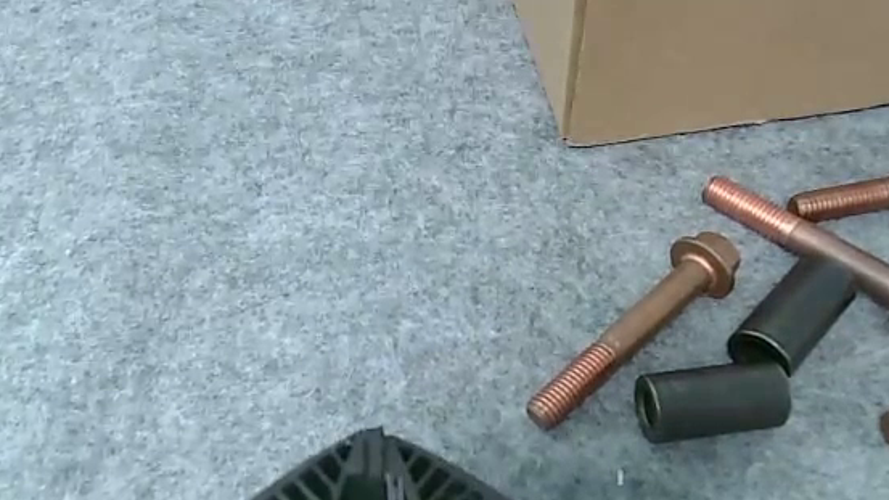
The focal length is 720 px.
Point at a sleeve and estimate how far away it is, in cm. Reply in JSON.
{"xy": [714, 404], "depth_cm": 17.8}
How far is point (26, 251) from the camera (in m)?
0.233
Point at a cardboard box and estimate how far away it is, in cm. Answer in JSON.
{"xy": [753, 36], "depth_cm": 21.4}
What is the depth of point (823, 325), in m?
0.190
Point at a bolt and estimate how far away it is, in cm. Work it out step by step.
Location: (640, 333)
Edge pixels: (541, 427), (728, 241)
Span in pixels = √((728 − 541)² + (427 − 241)²) = 264 px
Real span ≈ 7.5 cm
Distance = focal length × real span ÷ span in pixels = 720 × 7.5 ÷ 264 = 20.5 cm
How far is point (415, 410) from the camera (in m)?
0.198
